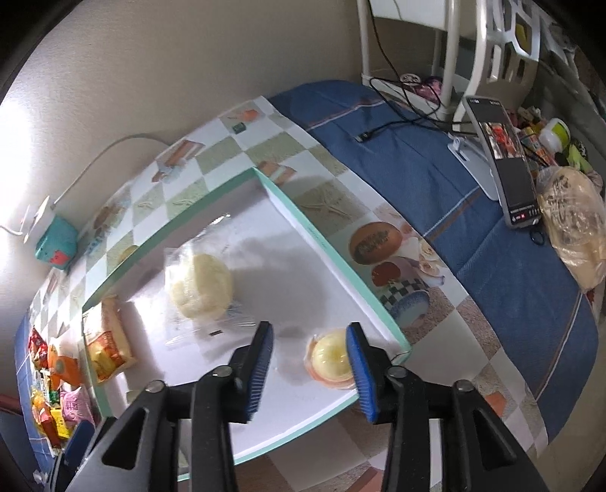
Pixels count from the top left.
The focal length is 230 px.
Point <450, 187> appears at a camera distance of 9 in.
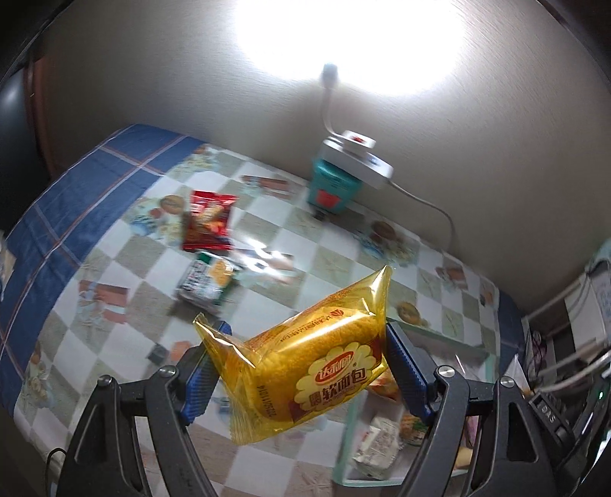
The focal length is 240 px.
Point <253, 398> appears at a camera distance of 3 in.
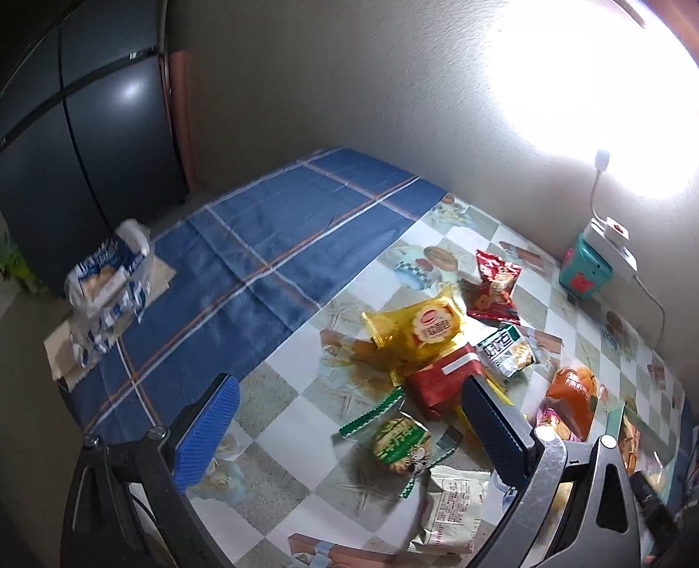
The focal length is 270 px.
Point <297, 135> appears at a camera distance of 25 in.
